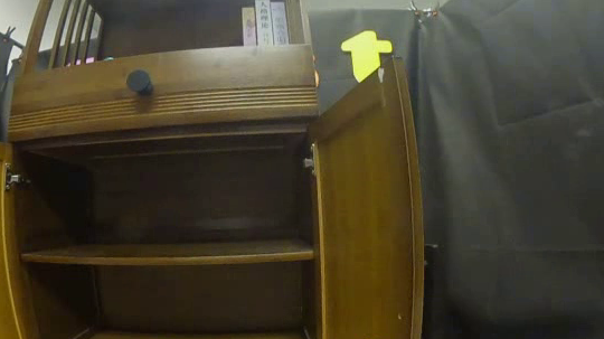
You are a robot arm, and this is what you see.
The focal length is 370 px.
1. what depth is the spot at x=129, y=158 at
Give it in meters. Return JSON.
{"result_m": 0.853}
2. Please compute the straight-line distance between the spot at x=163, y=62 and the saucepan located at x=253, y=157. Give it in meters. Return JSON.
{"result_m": null}
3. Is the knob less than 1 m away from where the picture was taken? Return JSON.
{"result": true}
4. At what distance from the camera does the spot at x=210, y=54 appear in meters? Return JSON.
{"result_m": 0.582}
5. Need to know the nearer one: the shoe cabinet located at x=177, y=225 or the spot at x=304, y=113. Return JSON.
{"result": "spot at x=304, y=113"}
